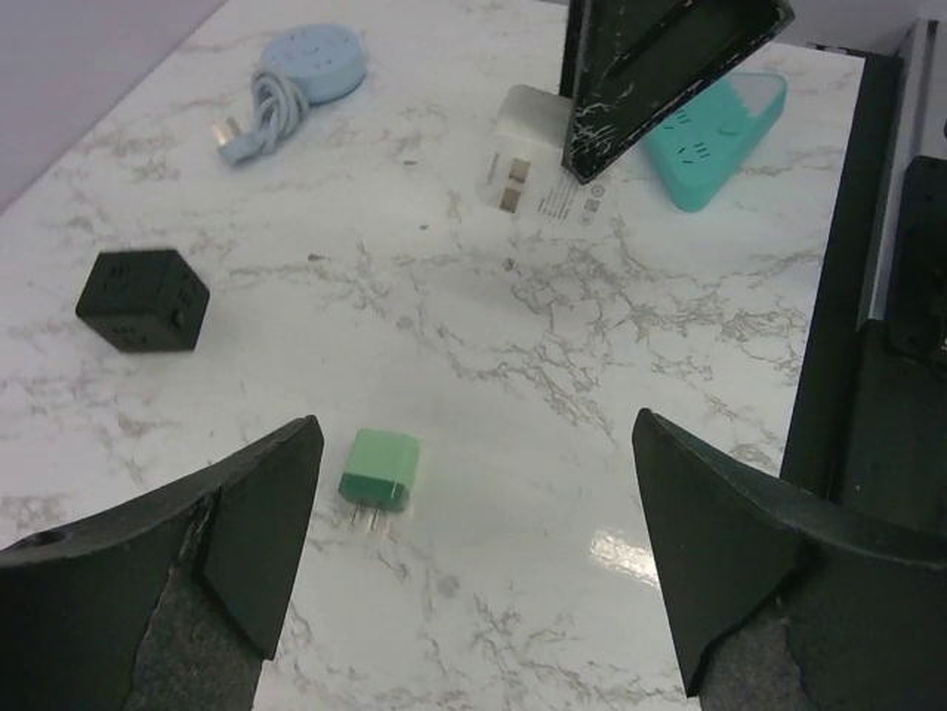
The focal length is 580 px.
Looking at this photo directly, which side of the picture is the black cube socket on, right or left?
left
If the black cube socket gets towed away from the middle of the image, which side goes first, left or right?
left
